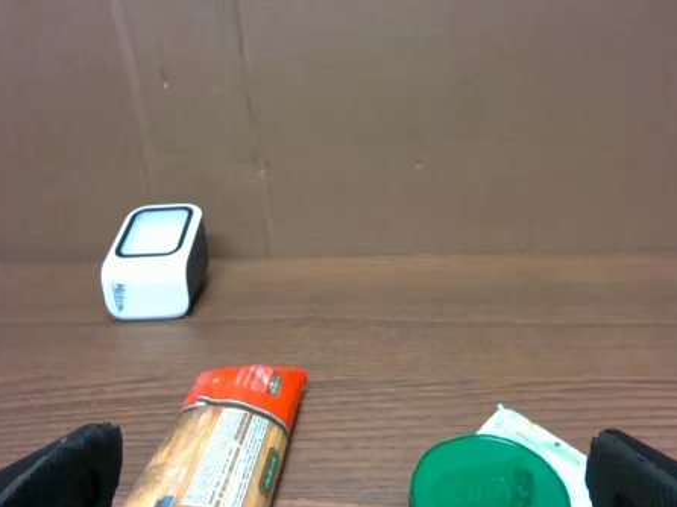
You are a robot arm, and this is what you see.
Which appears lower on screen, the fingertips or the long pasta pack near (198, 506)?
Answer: In the camera image, the long pasta pack near (198, 506) appears lower than the fingertips.
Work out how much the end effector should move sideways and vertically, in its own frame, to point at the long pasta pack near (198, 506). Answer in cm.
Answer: The sideways and vertical offset from the gripper's axis to the long pasta pack near (198, 506) is 8.3 cm left and 15.1 cm down.
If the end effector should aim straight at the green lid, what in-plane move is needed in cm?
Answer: The sideways and vertical offset from the gripper's axis to the green lid is 5.4 cm right and 9.2 cm down.
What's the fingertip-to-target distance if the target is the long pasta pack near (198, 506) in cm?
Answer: Measured from the fingertips, the long pasta pack is 20.6 cm away.
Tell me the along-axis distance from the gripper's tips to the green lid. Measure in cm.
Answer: Along where the gripper points, the separation between its tips and the green lid is 7.1 cm.
